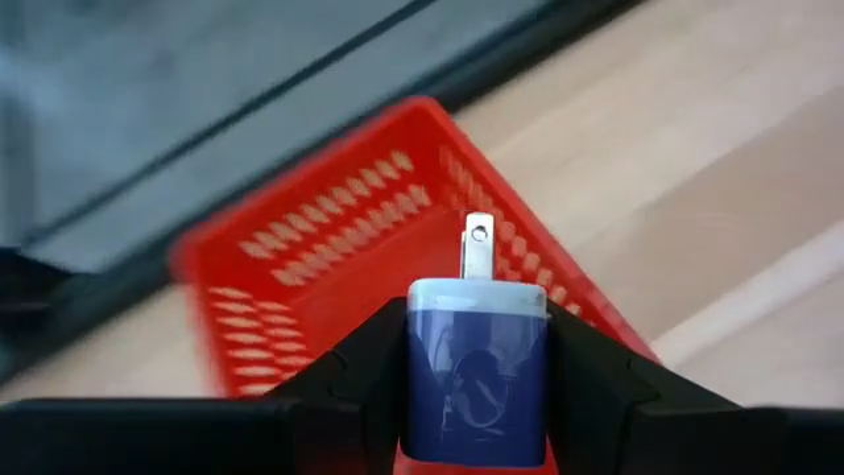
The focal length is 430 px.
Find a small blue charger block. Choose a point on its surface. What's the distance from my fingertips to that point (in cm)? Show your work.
Where the fingertips would meet: at (465, 316), depth ≈ 11.0 cm
Small blue charger block: at (476, 318), depth ≈ 7.9 cm
Forward = object depth - fingertip depth = 7.9 - 11.0 = -3.1 cm
Right of the fingertips ≈ -0.1 cm
Down from the fingertips ≈ -0.5 cm
Total distance = √(forward² + right² + down²) = √((-3.1)² + (-0.1)² + (-0.5)²) = 3.1 cm
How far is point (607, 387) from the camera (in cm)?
6.5
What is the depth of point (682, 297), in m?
0.17
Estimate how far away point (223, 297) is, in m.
0.16
